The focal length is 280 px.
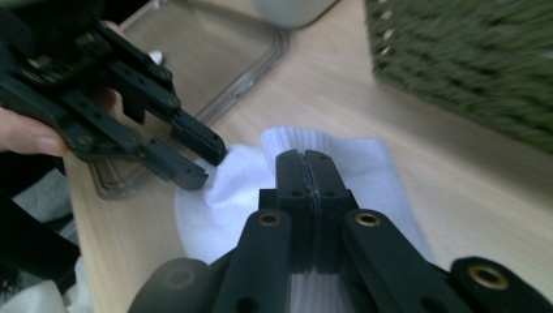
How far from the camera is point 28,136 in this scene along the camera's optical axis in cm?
15.8

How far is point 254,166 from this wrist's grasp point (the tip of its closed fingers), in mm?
63

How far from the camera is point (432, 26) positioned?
0.411 ft

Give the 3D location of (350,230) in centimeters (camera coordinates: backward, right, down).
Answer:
(-6.8, 1.8, 1.8)

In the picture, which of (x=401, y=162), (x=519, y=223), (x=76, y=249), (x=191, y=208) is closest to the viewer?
(x=519, y=223)

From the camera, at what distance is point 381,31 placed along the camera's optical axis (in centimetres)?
15.2

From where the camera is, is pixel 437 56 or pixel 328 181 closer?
pixel 328 181

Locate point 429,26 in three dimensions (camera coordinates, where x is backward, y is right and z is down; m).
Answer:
(-0.126, 0.069, -0.058)

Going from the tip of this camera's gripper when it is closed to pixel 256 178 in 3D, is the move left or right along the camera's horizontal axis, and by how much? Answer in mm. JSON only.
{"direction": "left", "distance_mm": 21}

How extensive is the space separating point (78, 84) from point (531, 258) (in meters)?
0.23

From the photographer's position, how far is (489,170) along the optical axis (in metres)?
0.13

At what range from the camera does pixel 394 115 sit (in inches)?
6.53

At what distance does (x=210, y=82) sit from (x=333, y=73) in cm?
11.2

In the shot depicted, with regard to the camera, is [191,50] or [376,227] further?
[191,50]

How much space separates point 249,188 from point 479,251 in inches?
4.50

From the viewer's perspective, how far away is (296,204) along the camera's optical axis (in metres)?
0.08

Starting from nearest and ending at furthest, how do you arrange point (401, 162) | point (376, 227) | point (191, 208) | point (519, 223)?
point (376, 227)
point (519, 223)
point (401, 162)
point (191, 208)

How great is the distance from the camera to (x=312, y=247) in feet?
0.27

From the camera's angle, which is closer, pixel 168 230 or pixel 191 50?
pixel 168 230

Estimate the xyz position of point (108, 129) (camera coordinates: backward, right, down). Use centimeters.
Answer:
(-15.8, -9.3, -1.4)

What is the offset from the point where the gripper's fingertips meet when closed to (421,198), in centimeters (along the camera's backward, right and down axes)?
(-2.3, 6.1, 1.4)

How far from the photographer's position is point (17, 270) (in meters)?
0.41

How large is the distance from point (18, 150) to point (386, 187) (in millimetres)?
210

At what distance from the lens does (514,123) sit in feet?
0.42

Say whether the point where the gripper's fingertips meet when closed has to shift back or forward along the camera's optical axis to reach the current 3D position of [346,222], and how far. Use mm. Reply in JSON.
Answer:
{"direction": "back", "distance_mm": 42}

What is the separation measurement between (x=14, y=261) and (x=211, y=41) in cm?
40.6

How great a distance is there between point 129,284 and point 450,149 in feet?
0.65
